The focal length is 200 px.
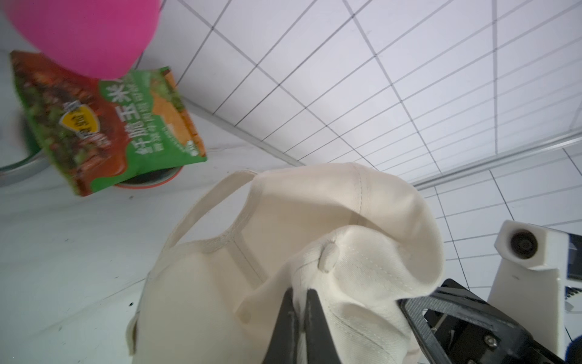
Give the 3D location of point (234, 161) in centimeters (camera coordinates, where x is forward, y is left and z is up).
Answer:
(41.2, 13.0, 3.9)

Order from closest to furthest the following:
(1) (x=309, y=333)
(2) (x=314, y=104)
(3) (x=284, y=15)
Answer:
(1) (x=309, y=333) → (3) (x=284, y=15) → (2) (x=314, y=104)

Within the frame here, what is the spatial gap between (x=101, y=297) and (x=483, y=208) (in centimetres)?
91.6

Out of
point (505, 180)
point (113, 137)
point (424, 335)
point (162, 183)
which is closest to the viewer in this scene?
point (424, 335)

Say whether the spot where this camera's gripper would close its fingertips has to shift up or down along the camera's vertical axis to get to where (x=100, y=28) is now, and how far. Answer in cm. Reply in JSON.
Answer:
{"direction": "up", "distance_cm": 16.6}

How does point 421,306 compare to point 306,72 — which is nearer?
point 421,306

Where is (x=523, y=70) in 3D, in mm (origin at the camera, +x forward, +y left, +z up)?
(390, -431, 201)

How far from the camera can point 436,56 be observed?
35.6 cm

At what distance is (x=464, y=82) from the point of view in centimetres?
40.2

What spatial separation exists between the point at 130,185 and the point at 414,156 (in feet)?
2.210

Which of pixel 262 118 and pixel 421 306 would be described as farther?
pixel 262 118

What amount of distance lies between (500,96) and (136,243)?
707mm

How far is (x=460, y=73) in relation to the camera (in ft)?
1.266

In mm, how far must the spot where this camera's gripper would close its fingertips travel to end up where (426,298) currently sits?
108

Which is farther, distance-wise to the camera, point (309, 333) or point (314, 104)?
point (314, 104)

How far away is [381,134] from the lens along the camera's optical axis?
0.526 meters

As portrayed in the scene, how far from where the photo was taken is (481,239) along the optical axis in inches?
25.15

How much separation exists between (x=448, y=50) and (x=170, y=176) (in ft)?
1.563

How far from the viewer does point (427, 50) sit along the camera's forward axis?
34.6 cm

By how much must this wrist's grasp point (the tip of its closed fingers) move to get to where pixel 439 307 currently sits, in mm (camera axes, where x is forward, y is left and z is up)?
(50, -100, -33)

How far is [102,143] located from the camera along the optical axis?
0.671 feet

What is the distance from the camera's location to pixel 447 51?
1.146 ft

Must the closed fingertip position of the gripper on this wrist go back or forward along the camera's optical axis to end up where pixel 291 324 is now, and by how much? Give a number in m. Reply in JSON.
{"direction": "back", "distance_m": 0.031}

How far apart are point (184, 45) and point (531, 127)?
81.8cm

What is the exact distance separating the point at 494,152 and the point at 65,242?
946 millimetres

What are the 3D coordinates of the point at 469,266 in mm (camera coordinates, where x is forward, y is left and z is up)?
(639, -532, -247)

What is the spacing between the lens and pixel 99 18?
6.26 inches
